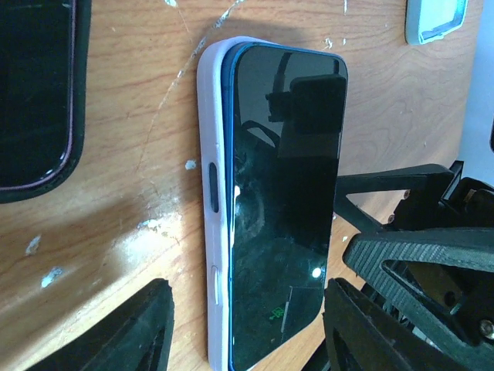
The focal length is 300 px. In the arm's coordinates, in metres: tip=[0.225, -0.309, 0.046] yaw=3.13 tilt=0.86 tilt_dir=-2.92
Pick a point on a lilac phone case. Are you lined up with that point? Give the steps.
Lilac phone case: at (210, 193)
Going straight down, the gripper lands at: (178, 259)
Error right in the picture ~ 0.010 m
Error up in the picture ~ 0.026 m
Picture right, in the arm's axes = (cos(yaw), sin(yaw)) = (cos(3.13), sin(3.13)) = (-1.000, 0.012)
Picture up, in the arm's axes = (-sin(yaw), cos(yaw)) = (-0.012, -1.000)
Move = error right * picture right + error up * picture up = 0.010 * (-1.000, 0.012) + 0.026 * (-0.012, -1.000) = (-0.010, -0.026) m
New position = tip + move = (0.225, -0.309) + (-0.010, -0.026) = (0.215, -0.335) m
Length of the move = sqrt((-0.010)**2 + (-0.026)**2) = 0.028 m
Lined up (within 0.02 m)? 0.028 >= 0.02, so no
